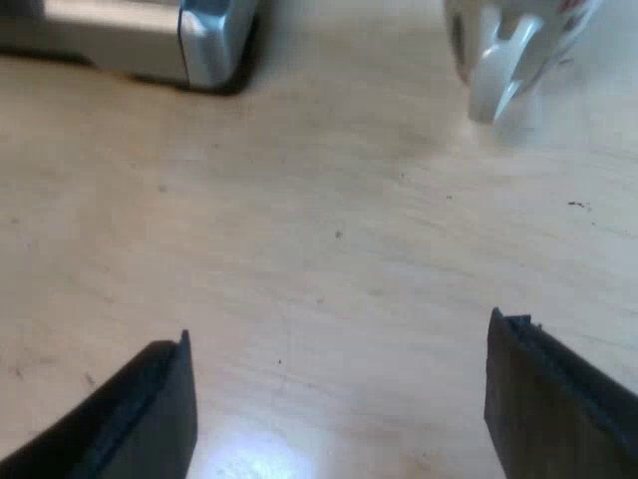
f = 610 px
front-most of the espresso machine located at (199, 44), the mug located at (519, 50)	the mug
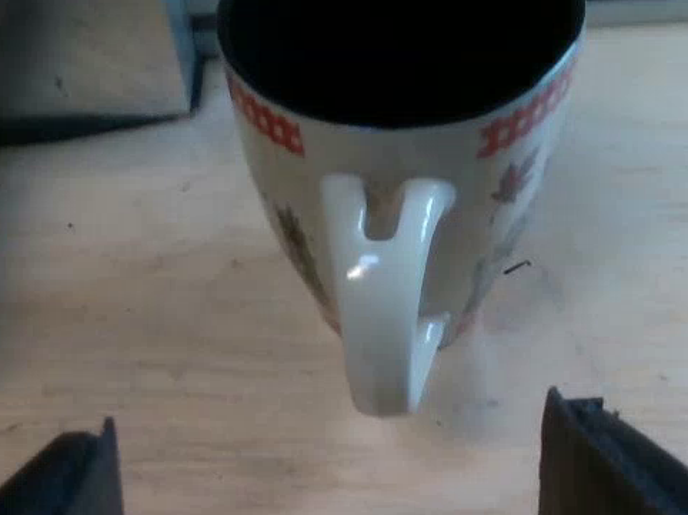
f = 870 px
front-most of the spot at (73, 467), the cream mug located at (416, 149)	the spot at (73, 467)
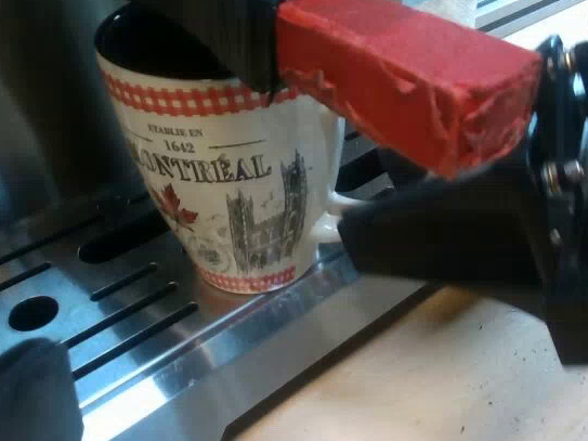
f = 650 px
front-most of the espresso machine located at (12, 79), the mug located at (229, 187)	the mug
